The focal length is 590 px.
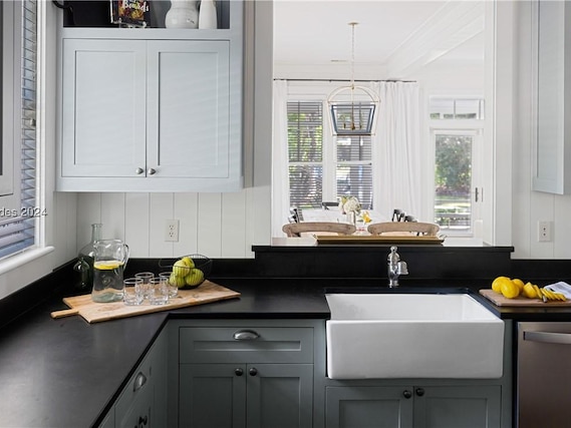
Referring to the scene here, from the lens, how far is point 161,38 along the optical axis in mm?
2402

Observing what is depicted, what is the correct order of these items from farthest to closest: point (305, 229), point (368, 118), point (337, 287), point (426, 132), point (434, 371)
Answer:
point (426, 132)
point (368, 118)
point (305, 229)
point (337, 287)
point (434, 371)

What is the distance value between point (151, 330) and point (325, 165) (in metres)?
5.83

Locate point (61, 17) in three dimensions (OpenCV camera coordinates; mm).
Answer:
(-918, -807, 2413)

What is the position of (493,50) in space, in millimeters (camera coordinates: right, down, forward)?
(984, -775, 2770)

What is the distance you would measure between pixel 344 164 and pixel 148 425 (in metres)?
6.05

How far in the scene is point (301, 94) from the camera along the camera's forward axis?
755cm

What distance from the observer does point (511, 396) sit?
7.03 feet

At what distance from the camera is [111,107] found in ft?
7.89

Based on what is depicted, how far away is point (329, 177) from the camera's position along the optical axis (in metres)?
7.57

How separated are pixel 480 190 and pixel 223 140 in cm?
600

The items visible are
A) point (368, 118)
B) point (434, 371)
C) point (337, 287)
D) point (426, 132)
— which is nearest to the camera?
point (434, 371)

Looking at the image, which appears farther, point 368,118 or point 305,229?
point 368,118

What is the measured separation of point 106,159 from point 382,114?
18.5 ft

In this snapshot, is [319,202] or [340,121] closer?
[340,121]

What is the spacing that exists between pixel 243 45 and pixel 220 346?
1261 mm

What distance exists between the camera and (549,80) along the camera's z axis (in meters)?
2.62

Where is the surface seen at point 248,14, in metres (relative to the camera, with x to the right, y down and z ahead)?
(-0.17, -0.93, 2.72)

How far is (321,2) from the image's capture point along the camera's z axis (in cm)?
495

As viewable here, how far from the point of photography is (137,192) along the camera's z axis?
8.73 ft

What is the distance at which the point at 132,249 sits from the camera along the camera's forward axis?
2.77 m

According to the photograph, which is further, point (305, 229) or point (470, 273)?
point (305, 229)

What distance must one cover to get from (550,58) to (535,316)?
1.20 metres
